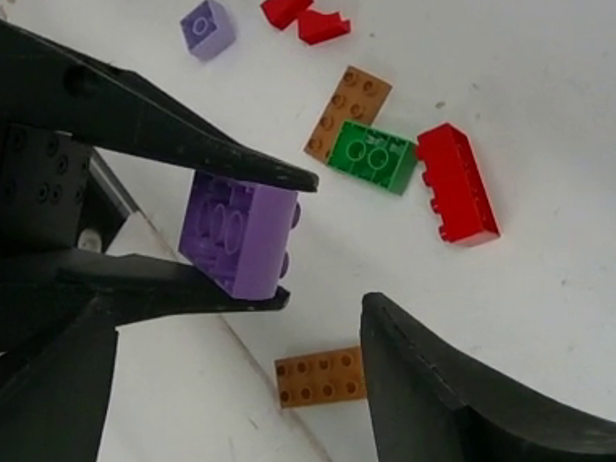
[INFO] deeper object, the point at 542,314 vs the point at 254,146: The point at 254,146.
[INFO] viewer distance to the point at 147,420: 48 cm.
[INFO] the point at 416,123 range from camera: 39 cm.
